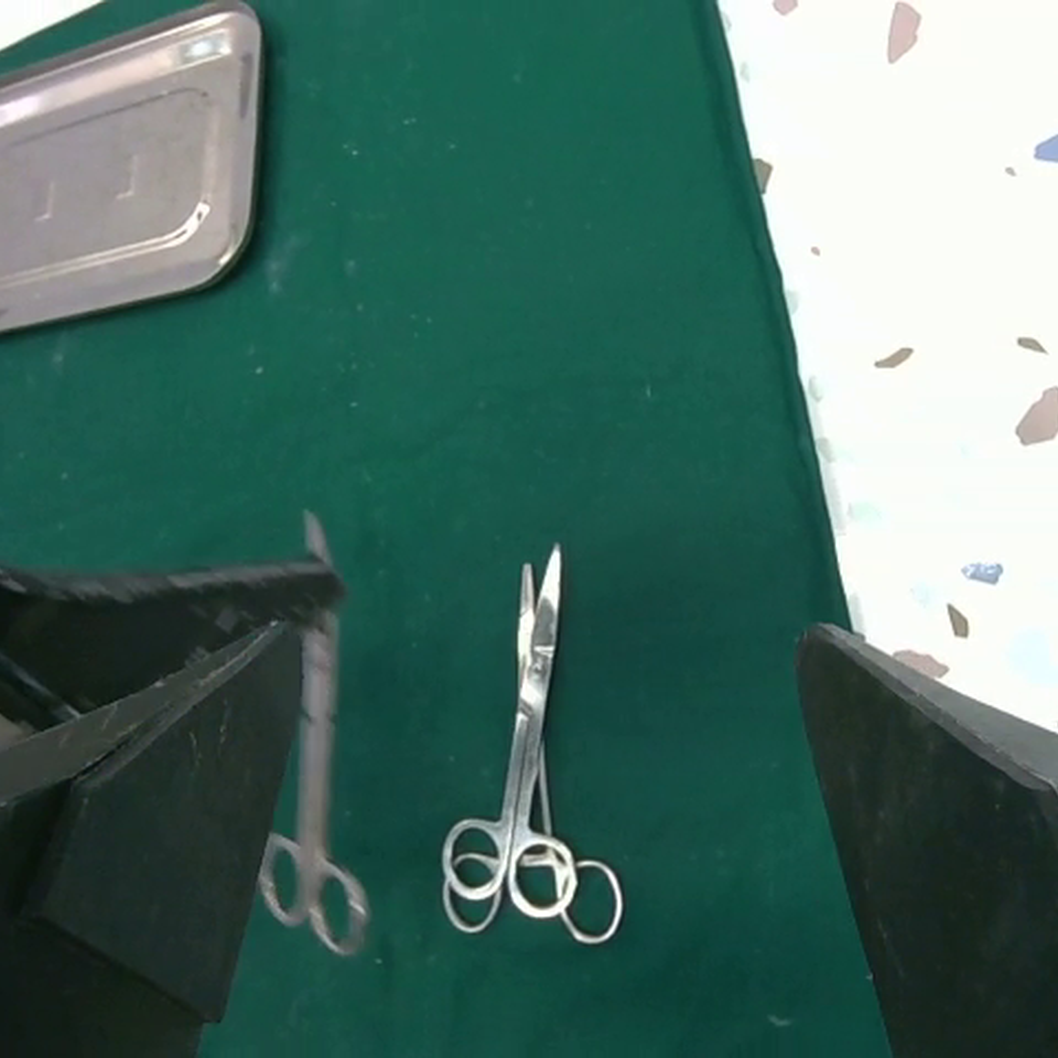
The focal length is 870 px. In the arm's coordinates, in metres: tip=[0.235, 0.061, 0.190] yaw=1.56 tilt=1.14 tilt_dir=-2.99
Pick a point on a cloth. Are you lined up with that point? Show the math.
Cloth: pixel (497, 336)
Going straight down, the gripper lands at: (726, 700)
Offset right in the picture ≈ -0.089 m
Offset up in the picture ≈ 0.155 m
Picture right, in the arm's axes = (cos(yaw), sin(yaw)) = (cos(1.56), sin(1.56)) = (0.011, 1.000)
Picture up, in the arm's axes = (-sin(yaw), cos(yaw)) = (-1.000, 0.011)
Move = offset right * picture right + offset up * picture up = -0.089 * (0.011, 1.000) + 0.155 * (-1.000, 0.011) = (-0.156, -0.087) m
Goal = tip + move = (0.235, 0.061) + (-0.156, -0.087) = (0.079, -0.026) m
Distance to move = sqrt((-0.156)^2 + (-0.087)^2) = 0.179 m
Lined up (within 0.02 m)? 0.179 >= 0.02, so no
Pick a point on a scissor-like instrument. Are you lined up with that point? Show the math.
Scissor-like instrument: pixel (314, 869)
Going straight down, the gripper lands at: (726, 700)
Offset right in the picture ≈ -0.169 m
Offset up in the picture ≈ -0.065 m
Picture right, in the arm's axes = (cos(yaw), sin(yaw)) = (cos(1.56), sin(1.56)) = (0.011, 1.000)
Picture up, in the arm's axes = (-sin(yaw), cos(yaw)) = (-1.000, 0.011)
Move = offset right * picture right + offset up * picture up = -0.169 * (0.011, 1.000) + (-0.065) * (-1.000, 0.011) = (0.063, -0.170) m
Goal = tip + move = (0.235, 0.061) + (0.063, -0.170) = (0.298, -0.109) m
Distance to move = sqrt(0.063^2 + (-0.170)^2) = 0.181 m
Lined up (within 0.02 m)? 0.181 >= 0.02, so no
